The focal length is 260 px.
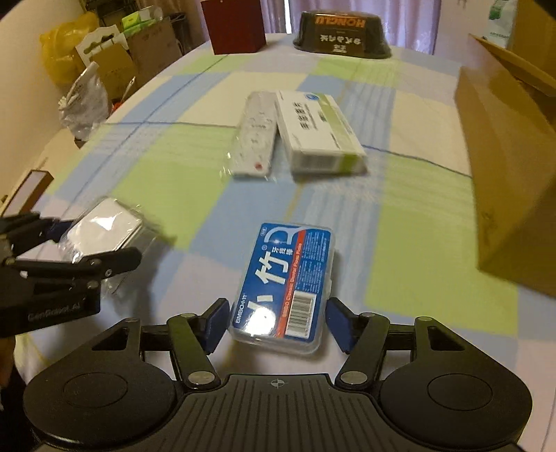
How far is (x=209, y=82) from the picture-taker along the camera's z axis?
1.264 ft

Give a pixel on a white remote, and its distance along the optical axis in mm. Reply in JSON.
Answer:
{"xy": [255, 136], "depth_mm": 260}

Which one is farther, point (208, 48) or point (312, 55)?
point (208, 48)

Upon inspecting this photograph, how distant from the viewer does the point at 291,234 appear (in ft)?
0.482

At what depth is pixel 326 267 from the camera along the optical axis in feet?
0.447

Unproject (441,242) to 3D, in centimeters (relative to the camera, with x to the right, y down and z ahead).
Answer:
(13.8, 0.1, 18.8)

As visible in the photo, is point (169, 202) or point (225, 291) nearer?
point (225, 291)

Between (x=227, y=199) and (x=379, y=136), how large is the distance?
0.184m

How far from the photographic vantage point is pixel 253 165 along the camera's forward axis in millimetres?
242

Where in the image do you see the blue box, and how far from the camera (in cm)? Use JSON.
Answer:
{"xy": [283, 286], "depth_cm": 13.0}

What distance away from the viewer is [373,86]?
330 millimetres

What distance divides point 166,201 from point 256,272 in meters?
0.156

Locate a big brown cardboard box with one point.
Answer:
[503,167]

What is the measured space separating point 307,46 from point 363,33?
0.390ft

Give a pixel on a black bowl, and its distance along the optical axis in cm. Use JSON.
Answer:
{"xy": [342, 33], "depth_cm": 37.3}

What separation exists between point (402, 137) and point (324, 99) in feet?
0.331

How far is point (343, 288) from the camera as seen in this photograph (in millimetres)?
179

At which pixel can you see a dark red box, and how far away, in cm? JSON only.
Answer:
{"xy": [236, 24], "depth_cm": 39.2}

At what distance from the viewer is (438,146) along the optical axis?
0.823ft

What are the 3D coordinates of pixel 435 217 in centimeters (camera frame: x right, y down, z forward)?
(14.1, -2.1, 20.1)

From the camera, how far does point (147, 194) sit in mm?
252
